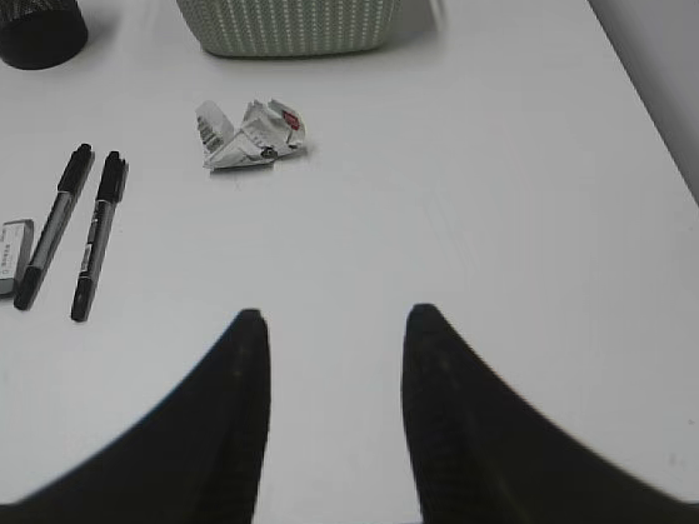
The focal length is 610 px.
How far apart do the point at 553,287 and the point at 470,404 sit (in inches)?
12.41

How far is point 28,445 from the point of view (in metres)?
0.33

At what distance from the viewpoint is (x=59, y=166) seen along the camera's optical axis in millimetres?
442

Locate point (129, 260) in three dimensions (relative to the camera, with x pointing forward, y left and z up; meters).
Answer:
(0.396, 0.142, 0.001)

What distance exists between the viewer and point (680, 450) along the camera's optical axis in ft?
1.07

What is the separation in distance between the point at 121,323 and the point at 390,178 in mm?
201

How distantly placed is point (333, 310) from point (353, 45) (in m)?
0.25

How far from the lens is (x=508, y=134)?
45.5 cm

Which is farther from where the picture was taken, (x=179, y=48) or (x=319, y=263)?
(x=179, y=48)

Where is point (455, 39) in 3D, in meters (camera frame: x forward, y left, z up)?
(0.521, -0.092, 0.192)

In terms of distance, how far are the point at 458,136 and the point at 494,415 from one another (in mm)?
394

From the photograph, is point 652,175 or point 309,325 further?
point 652,175

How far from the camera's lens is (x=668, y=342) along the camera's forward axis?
0.36 m

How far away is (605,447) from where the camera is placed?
12.86 inches

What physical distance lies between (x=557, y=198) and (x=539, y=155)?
0.04 metres

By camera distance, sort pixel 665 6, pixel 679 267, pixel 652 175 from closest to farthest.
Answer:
pixel 679 267 < pixel 652 175 < pixel 665 6

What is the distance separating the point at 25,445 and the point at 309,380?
0.15m

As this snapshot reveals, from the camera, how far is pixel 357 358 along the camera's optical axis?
355mm

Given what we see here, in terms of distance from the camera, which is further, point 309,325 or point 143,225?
point 143,225

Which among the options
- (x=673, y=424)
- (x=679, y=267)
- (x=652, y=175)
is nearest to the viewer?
(x=673, y=424)

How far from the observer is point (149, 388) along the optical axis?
0.35 metres

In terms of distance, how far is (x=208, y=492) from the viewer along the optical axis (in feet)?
0.22

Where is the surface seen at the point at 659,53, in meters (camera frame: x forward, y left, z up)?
(0.491, -0.249, 0.168)
